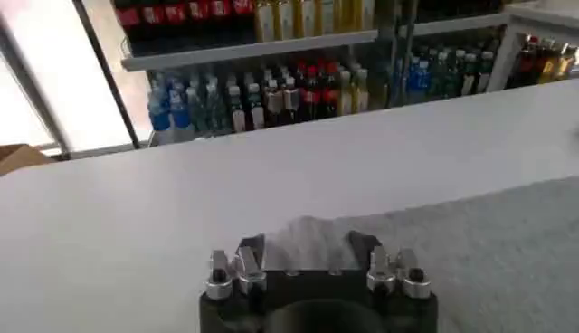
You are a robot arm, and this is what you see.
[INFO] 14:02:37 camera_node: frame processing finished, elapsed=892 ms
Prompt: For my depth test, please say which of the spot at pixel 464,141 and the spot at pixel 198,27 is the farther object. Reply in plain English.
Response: Comparing the spot at pixel 464,141 with the spot at pixel 198,27, the object at greater depth is the spot at pixel 198,27.

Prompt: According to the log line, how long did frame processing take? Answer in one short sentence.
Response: Frame processing took 892 ms.

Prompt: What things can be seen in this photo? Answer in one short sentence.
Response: There is a black gripper, a grey cloth, a white tabletop, and shelves of bottles in the background.

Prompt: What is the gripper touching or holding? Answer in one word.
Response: Cloth

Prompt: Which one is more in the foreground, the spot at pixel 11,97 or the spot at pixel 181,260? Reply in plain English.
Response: In the depth comparison of the spot at pixel 11,97 and the spot at pixel 181,260, the closer one is the spot at pixel 181,260.

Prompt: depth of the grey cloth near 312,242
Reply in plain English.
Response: Along the camera's viewing axis, the grey cloth near 312,242 is 8.6 inches out.

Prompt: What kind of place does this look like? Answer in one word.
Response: Shop

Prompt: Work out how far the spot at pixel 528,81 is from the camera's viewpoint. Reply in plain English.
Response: Looking through the camera, the spot at pixel 528,81 is about 52.0 inches away.

